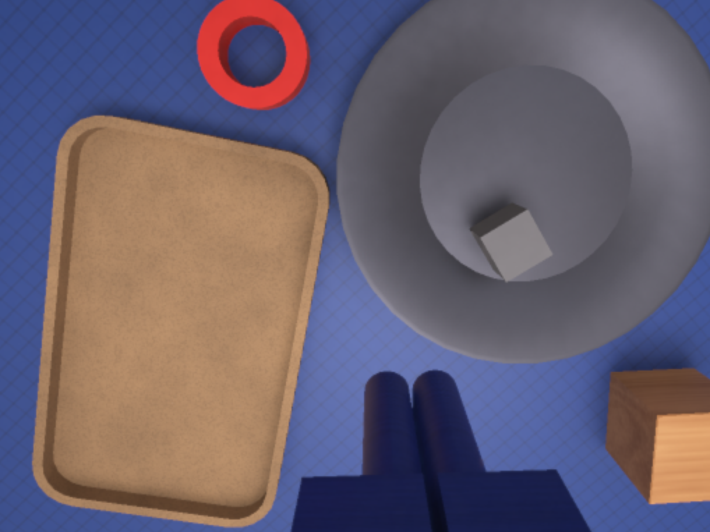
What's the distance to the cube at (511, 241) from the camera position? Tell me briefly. About 256 millimetres.
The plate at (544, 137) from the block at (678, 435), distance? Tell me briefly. That's roughly 167 millimetres.
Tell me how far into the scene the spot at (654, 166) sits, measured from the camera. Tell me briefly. The camera is 270 millimetres from the spot at (654, 166).
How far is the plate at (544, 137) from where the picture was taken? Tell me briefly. It's about 270 millimetres away.
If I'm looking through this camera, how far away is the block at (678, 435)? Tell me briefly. Approximately 259 millimetres.
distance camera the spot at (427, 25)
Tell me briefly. Roughly 247 millimetres.
